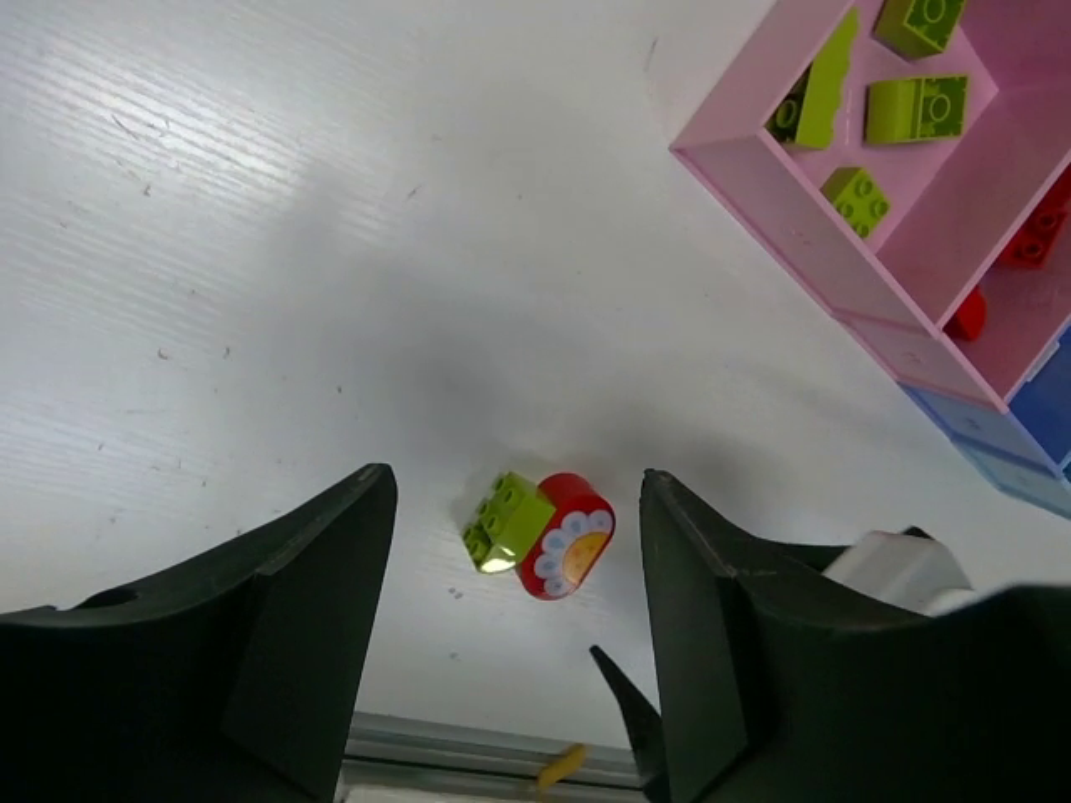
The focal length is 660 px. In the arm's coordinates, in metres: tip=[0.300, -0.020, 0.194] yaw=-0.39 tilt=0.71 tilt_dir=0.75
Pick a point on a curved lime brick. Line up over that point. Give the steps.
Curved lime brick: pixel (916, 29)
Going straight down, the gripper lands at: (397, 351)
Offset right in the image ≈ 0.271 m
Offset up in the image ≈ 0.160 m
Image right, in the arm's axes = (cos(yaw), sin(yaw)) = (cos(-0.39), sin(-0.39)) = (0.925, -0.380)
Image up, in the arm's axes = (-sin(yaw), cos(yaw)) = (0.380, 0.925)
Move = offset right × image right + offset up × image up = 0.271 × (0.925, -0.380) + 0.160 × (0.380, 0.925) = (0.311, 0.045) m
Target = tip + move = (0.300, -0.020) + (0.311, 0.045) = (0.611, 0.025) m
Length of the move = √(0.311² + 0.045²) = 0.314 m
Lined up to begin with (within 0.02 m)? 0.314 ≥ 0.02, so no
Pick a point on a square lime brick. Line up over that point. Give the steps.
Square lime brick: pixel (514, 514)
Going straight down, the gripper lands at: (397, 351)
Offset right in the image ≈ 0.050 m
Offset up in the image ≈ -0.079 m
Image right, in the arm's axes = (cos(yaw), sin(yaw)) = (cos(-0.39), sin(-0.39)) = (0.925, -0.380)
Image up, in the arm's axes = (-sin(yaw), cos(yaw)) = (0.380, 0.925)
Move = offset right × image right + offset up × image up = 0.050 × (0.925, -0.380) + (-0.079) × (0.380, 0.925) = (0.016, -0.092) m
Target = tip + move = (0.300, -0.020) + (0.016, -0.092) = (0.316, -0.112) m
Length of the move = √(0.016² + (-0.092)²) = 0.093 m
Lined up to begin with (within 0.02 m)? 0.093 ≥ 0.02, so no
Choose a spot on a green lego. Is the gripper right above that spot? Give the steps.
Green lego: pixel (854, 193)
Going straight down, the gripper lands at: (397, 351)
Offset right in the image ≈ 0.239 m
Offset up in the image ≈ 0.078 m
Image right, in the arm's axes = (cos(yaw), sin(yaw)) = (cos(-0.39), sin(-0.39)) = (0.925, -0.380)
Image up, in the arm's axes = (-sin(yaw), cos(yaw)) = (0.380, 0.925)
Move = offset right × image right + offset up × image up = 0.239 × (0.925, -0.380) + 0.078 × (0.380, 0.925) = (0.251, -0.019) m
Target = tip + move = (0.300, -0.020) + (0.251, -0.019) = (0.551, -0.039) m
Length of the move = √(0.251² + (-0.019)²) = 0.252 m
Lined up (within 0.02 m)? 0.252 ≥ 0.02, so no
